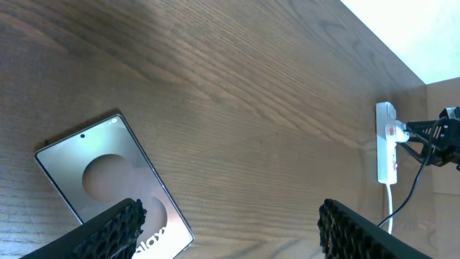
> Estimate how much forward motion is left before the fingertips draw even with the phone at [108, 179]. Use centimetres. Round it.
about 11 centimetres
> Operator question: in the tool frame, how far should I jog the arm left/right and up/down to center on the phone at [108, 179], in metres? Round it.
left 0.12 metres and down 0.07 metres
